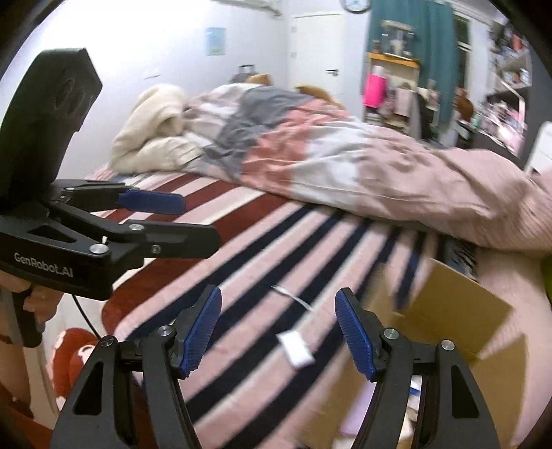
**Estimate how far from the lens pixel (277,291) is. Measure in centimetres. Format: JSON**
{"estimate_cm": 32.6}

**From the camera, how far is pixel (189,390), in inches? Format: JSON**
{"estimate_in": 7.9}

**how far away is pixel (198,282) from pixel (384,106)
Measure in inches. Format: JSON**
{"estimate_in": 99.3}

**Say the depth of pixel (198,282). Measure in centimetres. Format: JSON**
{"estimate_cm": 33.2}

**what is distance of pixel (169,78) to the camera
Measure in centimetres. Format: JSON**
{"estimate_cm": 153.9}

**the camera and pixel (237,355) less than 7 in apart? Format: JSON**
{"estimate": false}

